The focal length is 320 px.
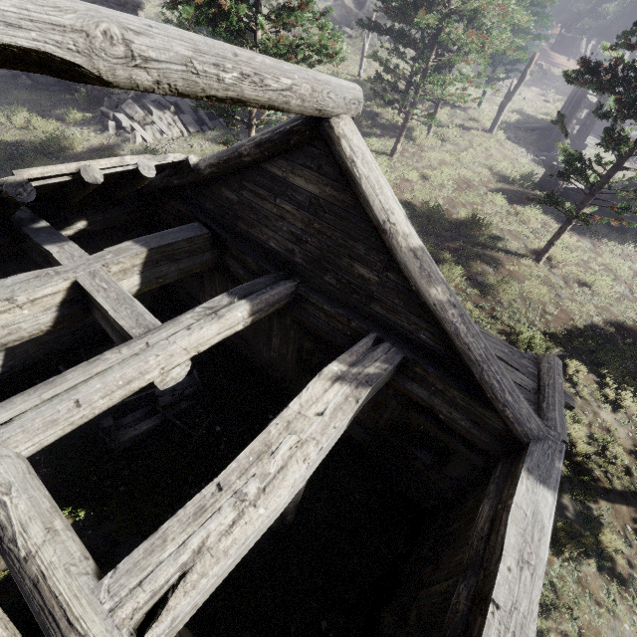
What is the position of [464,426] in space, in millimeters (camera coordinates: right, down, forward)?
(2139, 1584, 4672)

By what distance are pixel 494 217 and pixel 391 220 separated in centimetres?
1587

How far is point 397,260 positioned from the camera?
166 inches

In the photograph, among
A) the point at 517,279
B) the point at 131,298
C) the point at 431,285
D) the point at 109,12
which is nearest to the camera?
the point at 109,12

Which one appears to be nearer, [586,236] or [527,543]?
[527,543]

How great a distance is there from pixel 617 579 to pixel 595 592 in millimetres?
705

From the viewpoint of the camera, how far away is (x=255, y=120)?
11672 mm

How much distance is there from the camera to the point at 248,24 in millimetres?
9758

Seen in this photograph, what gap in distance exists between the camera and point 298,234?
5227 millimetres

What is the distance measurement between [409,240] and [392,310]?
108 centimetres

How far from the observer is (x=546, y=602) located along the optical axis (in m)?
6.16

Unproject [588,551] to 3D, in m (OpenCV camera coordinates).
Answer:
(5.92, 5.12, 6.98)

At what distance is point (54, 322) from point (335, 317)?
4.20 metres

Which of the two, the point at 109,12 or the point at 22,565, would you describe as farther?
the point at 22,565

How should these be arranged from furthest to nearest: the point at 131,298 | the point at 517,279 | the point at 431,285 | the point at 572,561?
the point at 517,279 → the point at 572,561 → the point at 131,298 → the point at 431,285

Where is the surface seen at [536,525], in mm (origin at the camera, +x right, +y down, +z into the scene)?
(2201, 2081, 3209)

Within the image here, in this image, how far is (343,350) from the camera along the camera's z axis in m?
5.52

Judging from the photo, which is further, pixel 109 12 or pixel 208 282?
pixel 208 282

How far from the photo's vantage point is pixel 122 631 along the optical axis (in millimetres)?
2225

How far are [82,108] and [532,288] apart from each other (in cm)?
2537

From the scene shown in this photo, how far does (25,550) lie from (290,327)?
4646 mm

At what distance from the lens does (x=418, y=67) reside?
57.3ft

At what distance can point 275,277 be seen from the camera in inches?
218
